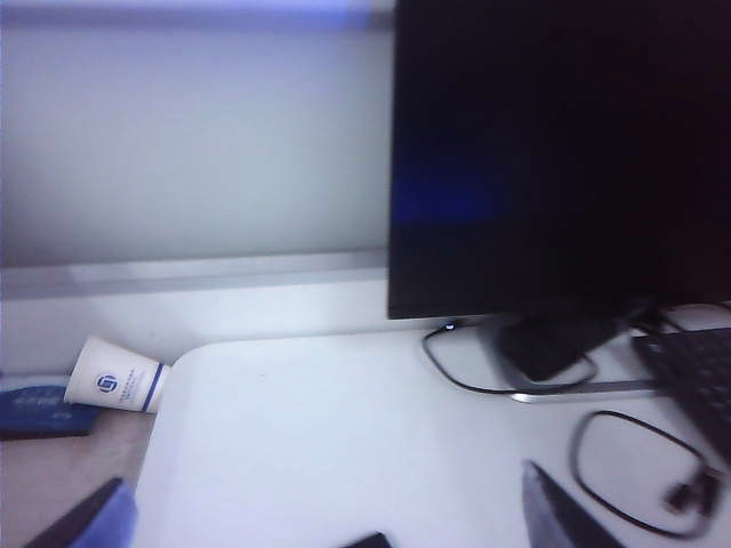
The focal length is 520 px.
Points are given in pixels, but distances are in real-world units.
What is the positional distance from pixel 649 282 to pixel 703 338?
0.117 metres

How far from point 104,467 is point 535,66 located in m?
0.564

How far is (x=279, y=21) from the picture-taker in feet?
1.557

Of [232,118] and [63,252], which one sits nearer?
[232,118]

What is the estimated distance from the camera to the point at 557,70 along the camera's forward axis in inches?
16.87

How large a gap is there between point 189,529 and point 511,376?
1.158ft

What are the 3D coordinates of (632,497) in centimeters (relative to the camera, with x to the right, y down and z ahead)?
(22.4, 19.3, 45.4)

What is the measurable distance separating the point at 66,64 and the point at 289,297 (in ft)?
1.044

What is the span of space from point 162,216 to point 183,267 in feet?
0.202

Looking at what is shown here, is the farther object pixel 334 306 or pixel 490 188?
pixel 334 306

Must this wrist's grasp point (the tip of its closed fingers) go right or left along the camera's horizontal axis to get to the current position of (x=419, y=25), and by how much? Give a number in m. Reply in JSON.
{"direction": "right", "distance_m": 0.044}

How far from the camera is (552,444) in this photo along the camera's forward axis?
1.649 feet

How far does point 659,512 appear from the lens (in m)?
0.440

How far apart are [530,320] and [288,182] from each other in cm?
32.4

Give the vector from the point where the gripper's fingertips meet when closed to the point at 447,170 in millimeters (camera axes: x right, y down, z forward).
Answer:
(74, -132, 369)

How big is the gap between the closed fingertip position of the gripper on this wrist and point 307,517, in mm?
377

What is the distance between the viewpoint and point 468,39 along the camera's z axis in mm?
411

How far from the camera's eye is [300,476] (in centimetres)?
46.6

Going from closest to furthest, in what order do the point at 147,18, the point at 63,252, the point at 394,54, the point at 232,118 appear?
the point at 394,54, the point at 147,18, the point at 232,118, the point at 63,252

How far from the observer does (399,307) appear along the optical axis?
0.537m

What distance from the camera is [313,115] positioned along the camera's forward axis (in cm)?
53.3

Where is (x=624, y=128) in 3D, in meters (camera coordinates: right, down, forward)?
(0.219, -0.130, 0.459)

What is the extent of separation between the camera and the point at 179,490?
0.453 m

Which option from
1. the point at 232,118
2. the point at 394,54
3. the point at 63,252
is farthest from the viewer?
the point at 63,252

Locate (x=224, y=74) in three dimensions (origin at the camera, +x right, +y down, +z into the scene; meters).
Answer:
(-0.146, -0.194, 0.503)

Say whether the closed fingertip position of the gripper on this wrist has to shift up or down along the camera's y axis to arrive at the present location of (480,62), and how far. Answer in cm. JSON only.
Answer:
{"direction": "up", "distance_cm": 21.0}

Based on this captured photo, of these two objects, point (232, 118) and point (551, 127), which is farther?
point (232, 118)
